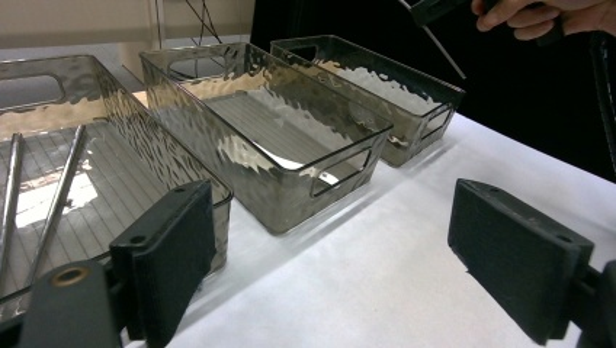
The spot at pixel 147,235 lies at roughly 7 centimeters from the camera.
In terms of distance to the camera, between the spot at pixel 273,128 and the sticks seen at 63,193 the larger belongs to the spot at pixel 273,128.
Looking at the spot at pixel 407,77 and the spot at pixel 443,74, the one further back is the spot at pixel 443,74.
